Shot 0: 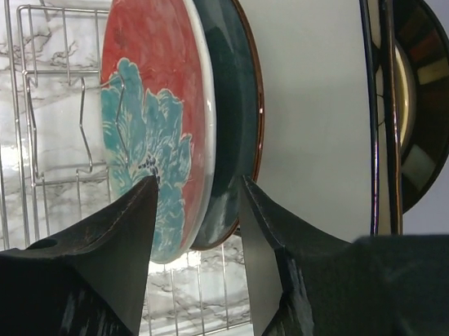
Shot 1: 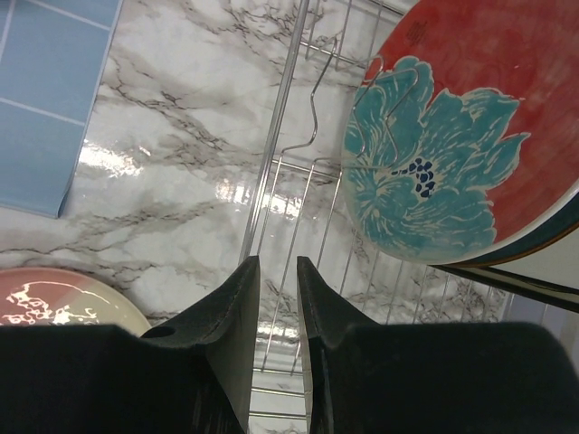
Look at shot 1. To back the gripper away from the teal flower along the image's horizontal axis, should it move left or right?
left

